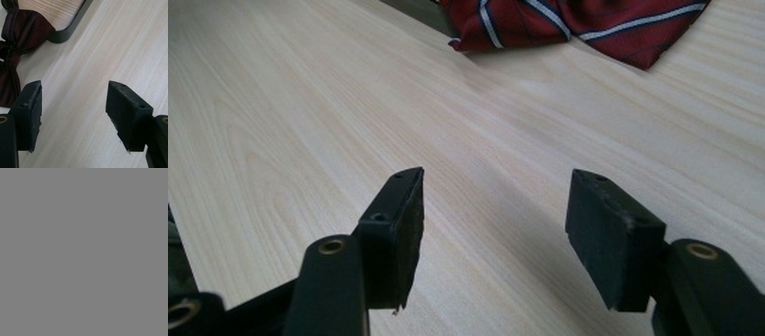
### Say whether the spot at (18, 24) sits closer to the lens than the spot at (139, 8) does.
Yes.

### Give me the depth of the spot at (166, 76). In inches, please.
8.3in.

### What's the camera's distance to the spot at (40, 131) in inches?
7.0in.

